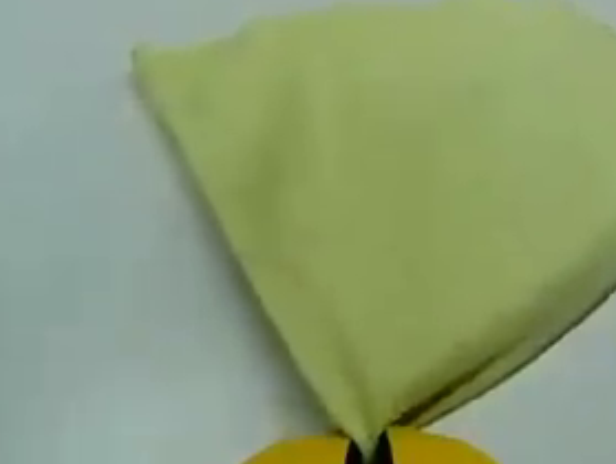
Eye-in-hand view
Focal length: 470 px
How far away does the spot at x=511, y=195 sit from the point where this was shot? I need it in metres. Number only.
0.176

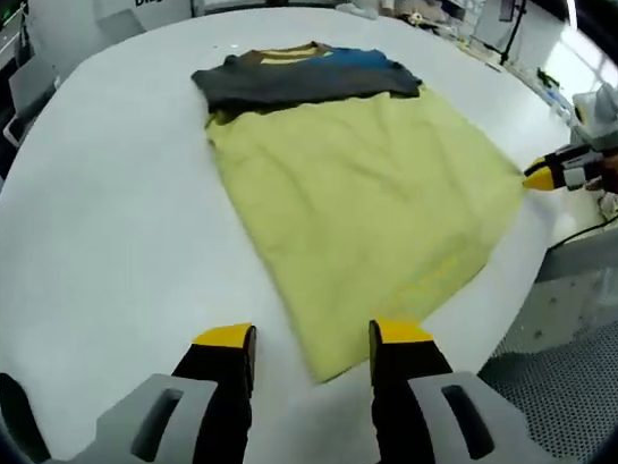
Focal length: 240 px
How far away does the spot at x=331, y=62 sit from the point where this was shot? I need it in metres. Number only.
0.298

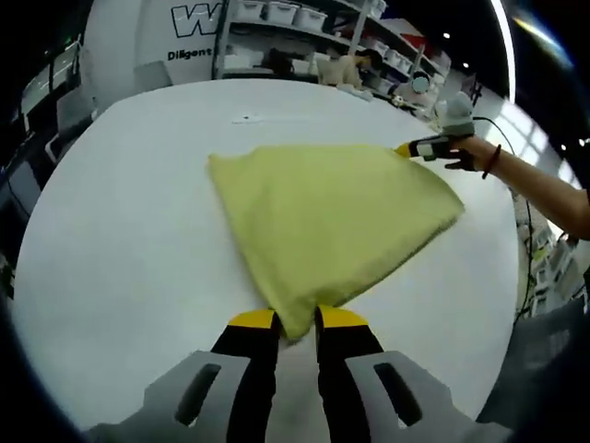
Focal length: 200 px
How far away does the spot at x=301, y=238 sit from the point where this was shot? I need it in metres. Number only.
0.154

